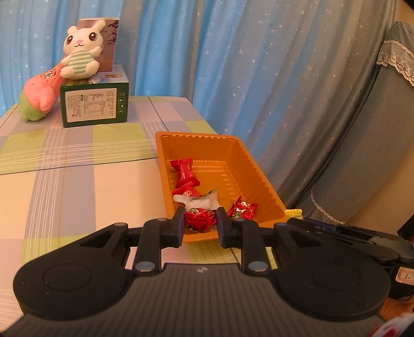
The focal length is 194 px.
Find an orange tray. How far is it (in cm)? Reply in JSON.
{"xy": [261, 176], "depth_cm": 39.5}
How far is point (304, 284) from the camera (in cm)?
4.7
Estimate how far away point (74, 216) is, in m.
0.283
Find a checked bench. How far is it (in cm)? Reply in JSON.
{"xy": [77, 187], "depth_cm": 33.1}
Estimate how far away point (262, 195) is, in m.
0.380
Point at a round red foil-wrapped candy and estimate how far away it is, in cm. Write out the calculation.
Location: (200, 220)
Edge pixels: (197, 232), (202, 208)
Size in the image = √((202 − 197)² + (232 − 208)²) = 25 px
Actual size ≈ 1.8 cm
Distance from the camera = focal length × actual size ÷ size in the image = 194 × 1.8 ÷ 25 = 14.0 cm
